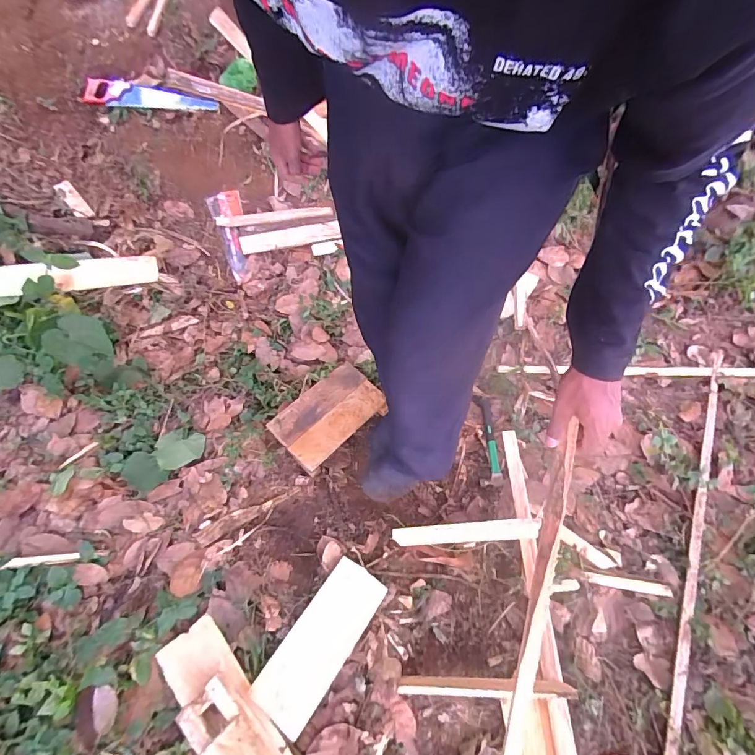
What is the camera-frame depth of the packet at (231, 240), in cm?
141.7
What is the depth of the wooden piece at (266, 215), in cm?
144.6
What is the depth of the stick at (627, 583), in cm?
94.1
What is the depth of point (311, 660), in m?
0.857
